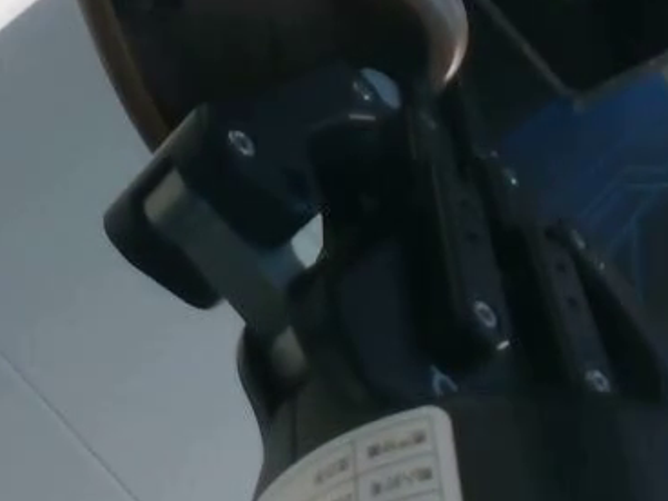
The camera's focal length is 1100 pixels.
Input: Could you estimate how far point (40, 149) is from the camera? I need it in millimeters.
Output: 1312
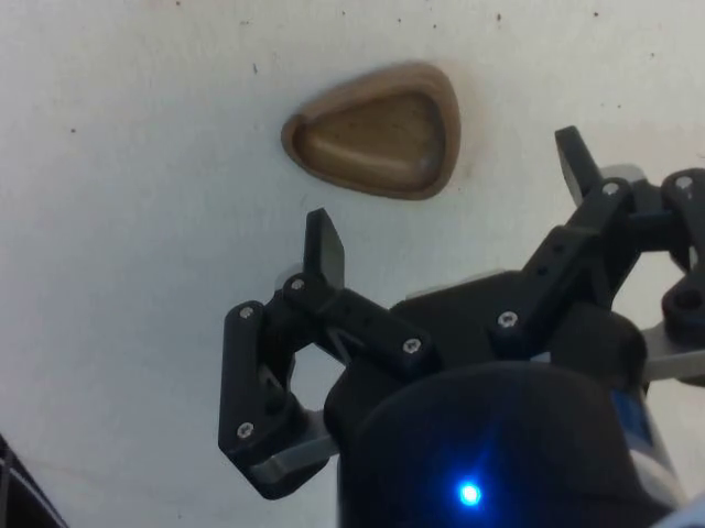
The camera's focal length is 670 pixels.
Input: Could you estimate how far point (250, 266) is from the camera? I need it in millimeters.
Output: 446
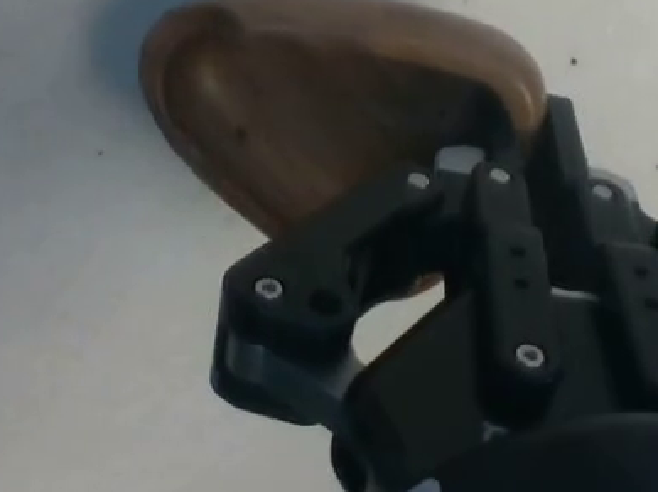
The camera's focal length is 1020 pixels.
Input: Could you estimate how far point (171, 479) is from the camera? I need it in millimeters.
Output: 400
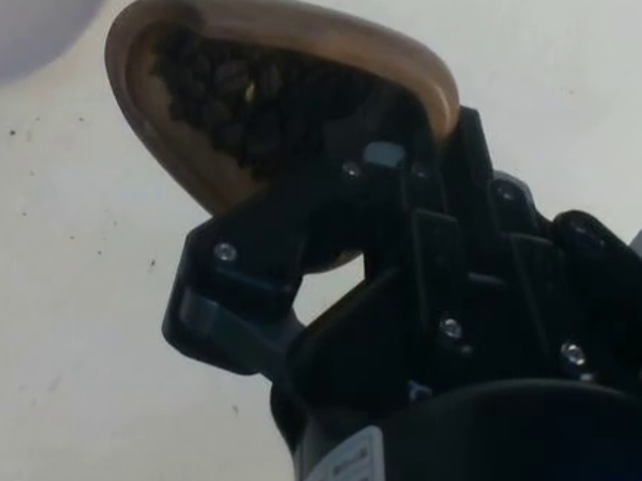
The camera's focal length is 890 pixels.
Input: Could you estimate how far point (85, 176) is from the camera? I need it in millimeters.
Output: 417
